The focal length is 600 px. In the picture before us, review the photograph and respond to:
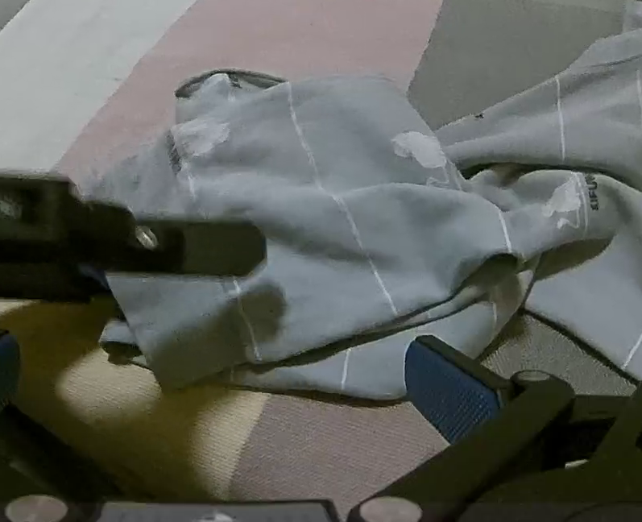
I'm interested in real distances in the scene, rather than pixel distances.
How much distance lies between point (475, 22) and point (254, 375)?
0.229 metres

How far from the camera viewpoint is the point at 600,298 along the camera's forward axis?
8.08 inches

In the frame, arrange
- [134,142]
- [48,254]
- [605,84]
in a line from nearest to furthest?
[48,254] → [605,84] → [134,142]

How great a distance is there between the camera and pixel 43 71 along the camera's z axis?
1.203ft

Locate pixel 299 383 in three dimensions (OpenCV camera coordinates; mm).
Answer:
(-7, 44, 212)

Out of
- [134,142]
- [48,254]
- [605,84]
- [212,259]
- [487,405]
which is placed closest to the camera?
[487,405]

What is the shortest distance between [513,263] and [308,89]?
100mm

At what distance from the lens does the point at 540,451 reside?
0.269ft

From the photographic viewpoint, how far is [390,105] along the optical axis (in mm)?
226

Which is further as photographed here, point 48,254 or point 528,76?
point 528,76

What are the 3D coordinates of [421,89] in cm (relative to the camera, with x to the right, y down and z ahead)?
(5.2, -8.4, 29.0)

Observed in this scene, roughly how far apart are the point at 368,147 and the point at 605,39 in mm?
156

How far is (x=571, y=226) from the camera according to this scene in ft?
0.679

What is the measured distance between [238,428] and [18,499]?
0.158 metres

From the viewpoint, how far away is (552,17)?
1.002 ft

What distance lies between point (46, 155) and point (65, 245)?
0.672 ft

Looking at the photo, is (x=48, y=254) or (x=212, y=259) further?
(x=212, y=259)

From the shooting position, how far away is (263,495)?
0.641 feet

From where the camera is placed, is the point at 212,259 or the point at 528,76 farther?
the point at 528,76

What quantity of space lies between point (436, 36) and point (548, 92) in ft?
0.266

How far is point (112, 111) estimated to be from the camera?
0.325 metres

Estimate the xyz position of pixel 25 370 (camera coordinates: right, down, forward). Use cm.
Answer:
(-12.7, 5.1, 23.8)

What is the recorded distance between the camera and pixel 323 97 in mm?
224
